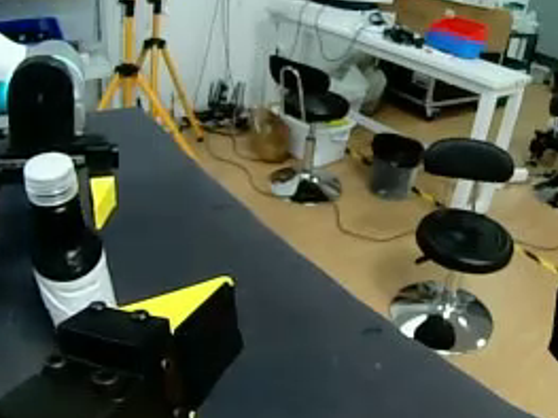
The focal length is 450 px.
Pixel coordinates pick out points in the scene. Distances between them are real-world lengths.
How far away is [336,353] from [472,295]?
4.196ft

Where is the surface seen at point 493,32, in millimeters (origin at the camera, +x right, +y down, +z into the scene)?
(1523, -1274, 2788)

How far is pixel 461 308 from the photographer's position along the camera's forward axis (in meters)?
1.467

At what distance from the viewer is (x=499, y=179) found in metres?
1.315

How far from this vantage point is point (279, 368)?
15.78 inches

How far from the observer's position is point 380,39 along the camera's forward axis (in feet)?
6.339

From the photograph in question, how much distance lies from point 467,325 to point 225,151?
5.290 ft

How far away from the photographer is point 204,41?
2.584 m

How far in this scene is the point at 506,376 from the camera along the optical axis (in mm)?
1220

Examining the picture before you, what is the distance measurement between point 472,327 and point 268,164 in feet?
4.539

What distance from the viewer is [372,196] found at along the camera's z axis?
7.118 ft

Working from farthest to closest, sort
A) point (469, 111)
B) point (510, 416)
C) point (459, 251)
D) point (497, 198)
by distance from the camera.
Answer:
point (469, 111), point (497, 198), point (459, 251), point (510, 416)

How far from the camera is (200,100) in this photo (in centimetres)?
279.7

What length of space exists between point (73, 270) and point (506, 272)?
173.5 centimetres

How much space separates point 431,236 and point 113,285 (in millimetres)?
1047

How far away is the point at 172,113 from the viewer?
268.2cm

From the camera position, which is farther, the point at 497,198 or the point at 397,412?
the point at 497,198

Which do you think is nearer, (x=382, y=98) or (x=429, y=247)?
(x=429, y=247)

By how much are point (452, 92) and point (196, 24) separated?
195.3cm

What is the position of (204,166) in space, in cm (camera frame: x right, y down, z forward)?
(-39.8, -21.3, 235.2)

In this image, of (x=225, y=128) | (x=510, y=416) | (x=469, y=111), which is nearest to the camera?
(x=510, y=416)

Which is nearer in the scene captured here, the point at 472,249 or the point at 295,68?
the point at 472,249

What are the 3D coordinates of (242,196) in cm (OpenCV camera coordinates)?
(-17.2, -5.7, 212.3)
